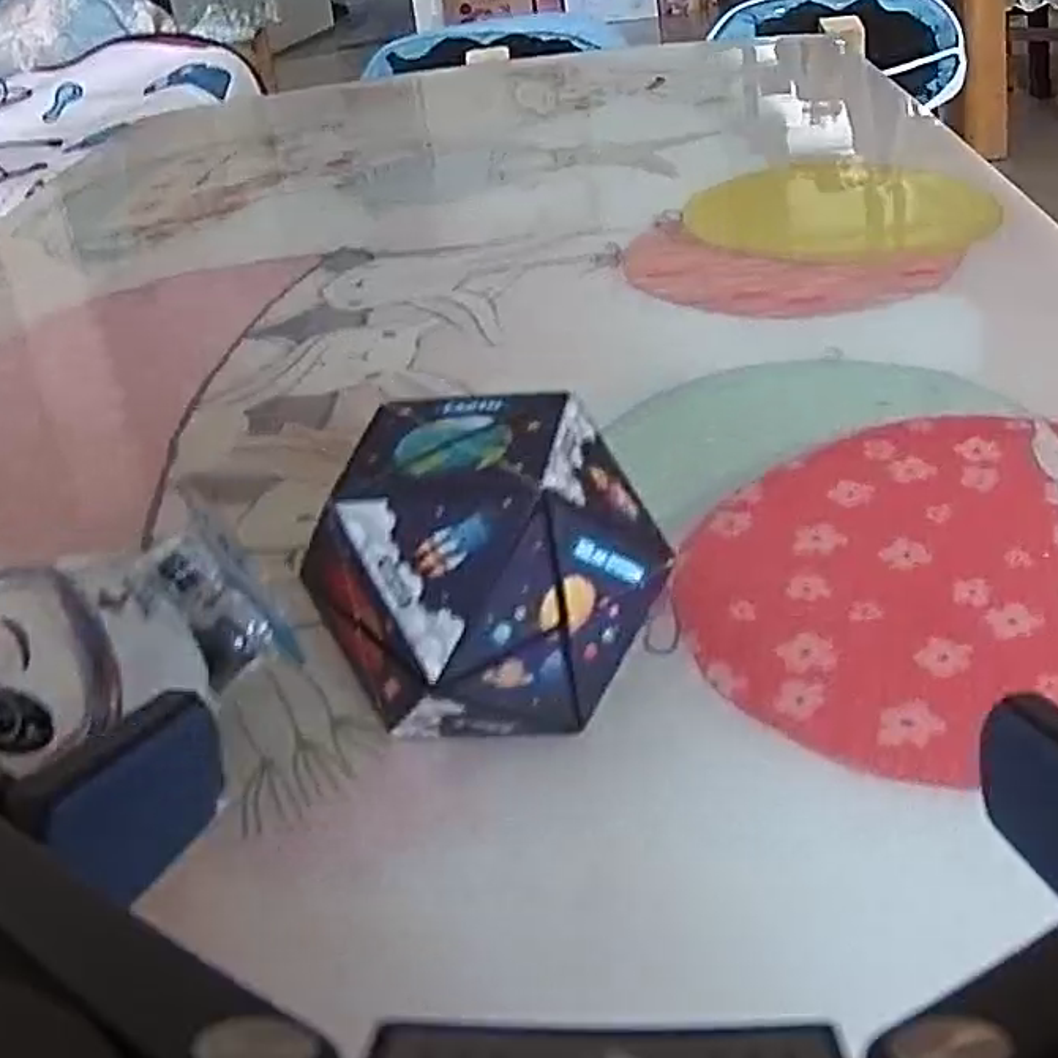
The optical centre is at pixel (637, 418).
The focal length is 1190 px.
Q: Tell me the coordinates of the white plastic panda toy in the camera's frame of reference, where the axes are x right, y down, z forward, in centimeters.
A: [-9.1, 3.7, 17.4]
